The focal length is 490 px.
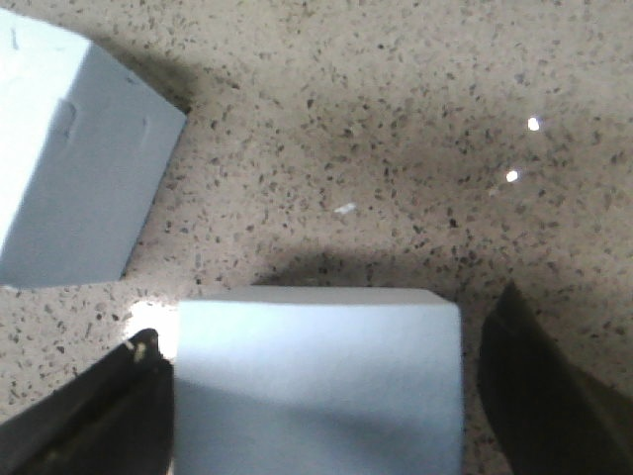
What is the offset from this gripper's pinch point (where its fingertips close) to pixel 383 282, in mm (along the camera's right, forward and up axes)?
(19, 39, 14)

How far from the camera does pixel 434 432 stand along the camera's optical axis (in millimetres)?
91

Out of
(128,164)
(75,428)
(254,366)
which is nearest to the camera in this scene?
(75,428)

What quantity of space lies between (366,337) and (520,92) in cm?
10.4

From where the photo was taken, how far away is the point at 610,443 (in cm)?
6.7

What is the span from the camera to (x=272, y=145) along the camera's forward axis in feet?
0.534

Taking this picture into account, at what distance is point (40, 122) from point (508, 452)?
12.2 centimetres

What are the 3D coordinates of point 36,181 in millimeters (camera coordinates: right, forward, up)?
(-62, 110, 10)

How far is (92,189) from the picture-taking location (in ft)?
0.426

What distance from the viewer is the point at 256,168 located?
16.3cm

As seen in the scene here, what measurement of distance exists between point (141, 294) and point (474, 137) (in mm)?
120

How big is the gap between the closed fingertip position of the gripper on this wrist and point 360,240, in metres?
0.050

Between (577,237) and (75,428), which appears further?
(577,237)

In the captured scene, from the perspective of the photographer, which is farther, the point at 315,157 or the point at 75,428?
the point at 315,157

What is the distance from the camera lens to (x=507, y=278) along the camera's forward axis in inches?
5.96

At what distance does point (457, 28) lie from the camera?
159 mm

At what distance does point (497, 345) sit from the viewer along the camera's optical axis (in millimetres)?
102

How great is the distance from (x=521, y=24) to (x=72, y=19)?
0.153 metres

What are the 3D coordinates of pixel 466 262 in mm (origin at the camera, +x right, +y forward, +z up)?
(48, 153, -12)

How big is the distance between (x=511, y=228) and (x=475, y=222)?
1.1 centimetres

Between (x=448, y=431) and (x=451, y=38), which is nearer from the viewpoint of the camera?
(x=448, y=431)

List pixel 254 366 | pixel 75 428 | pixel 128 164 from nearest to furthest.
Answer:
pixel 75 428
pixel 254 366
pixel 128 164

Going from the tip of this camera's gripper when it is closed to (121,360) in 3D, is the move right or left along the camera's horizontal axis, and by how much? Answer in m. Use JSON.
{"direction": "left", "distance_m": 0.040}

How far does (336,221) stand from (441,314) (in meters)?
0.070

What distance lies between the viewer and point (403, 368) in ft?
0.306

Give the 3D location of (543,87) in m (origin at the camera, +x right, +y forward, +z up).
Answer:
(0.073, 0.155, 0.044)

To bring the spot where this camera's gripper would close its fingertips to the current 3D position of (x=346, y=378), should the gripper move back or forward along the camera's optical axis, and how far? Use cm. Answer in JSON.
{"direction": "back", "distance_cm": 2.2}
